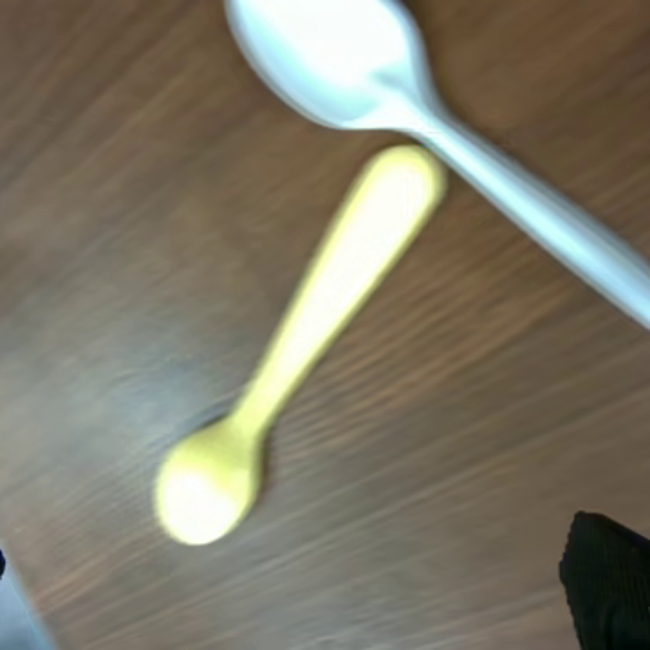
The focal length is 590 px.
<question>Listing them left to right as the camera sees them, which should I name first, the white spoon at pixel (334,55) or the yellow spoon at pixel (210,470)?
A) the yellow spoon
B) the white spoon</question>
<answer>A)</answer>
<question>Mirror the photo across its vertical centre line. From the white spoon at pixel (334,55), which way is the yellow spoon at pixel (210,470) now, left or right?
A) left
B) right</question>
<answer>B)</answer>
